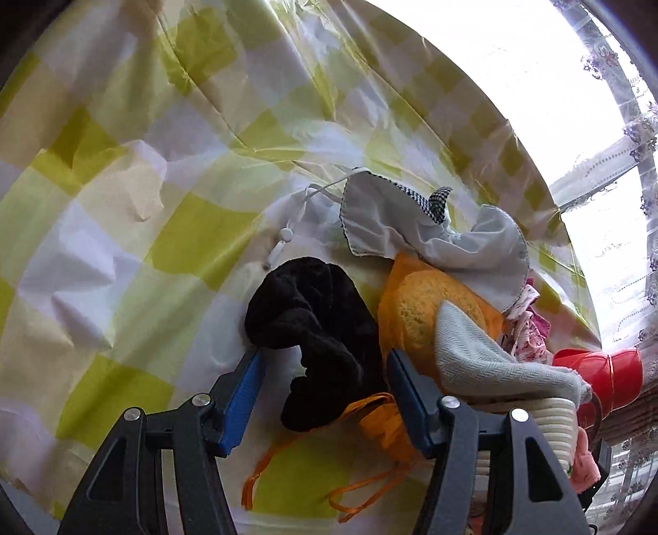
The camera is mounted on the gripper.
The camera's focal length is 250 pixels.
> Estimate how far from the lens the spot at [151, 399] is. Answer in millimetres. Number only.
89
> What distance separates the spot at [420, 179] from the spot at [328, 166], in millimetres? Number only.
165
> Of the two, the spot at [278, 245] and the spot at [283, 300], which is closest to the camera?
spot at [283, 300]
